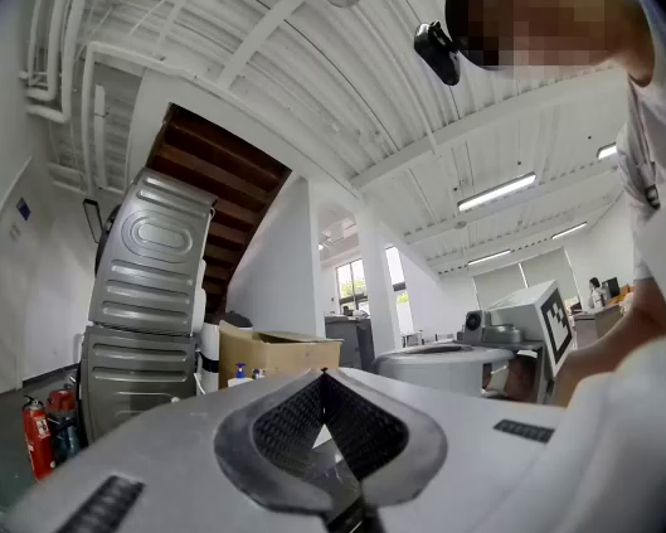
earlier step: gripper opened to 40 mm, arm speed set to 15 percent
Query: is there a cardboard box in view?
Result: yes, there is
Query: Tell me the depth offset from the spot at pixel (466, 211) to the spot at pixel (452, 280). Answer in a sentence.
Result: From the viewpoint, the spot at pixel (452, 280) is farther than the spot at pixel (466, 211) by approximately 2.91 m.
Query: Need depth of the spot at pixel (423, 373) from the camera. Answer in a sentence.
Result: The spot at pixel (423, 373) lies at roughly 0.11 m from the camera.
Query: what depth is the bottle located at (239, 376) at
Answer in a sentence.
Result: The bottle located at (239, 376) is at a depth of 0.58 m.
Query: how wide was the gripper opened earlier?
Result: 40 mm
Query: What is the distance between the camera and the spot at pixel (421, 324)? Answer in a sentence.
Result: By my estimate, the spot at pixel (421, 324) is 6.00 m from the camera.
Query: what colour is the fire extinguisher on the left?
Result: the fire extinguisher is red.
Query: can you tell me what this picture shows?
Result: it's a wide-angle view past a gripper's jaws into a white-walled room with a staircase, stacked grey appliance-like units and a person at the right edge.
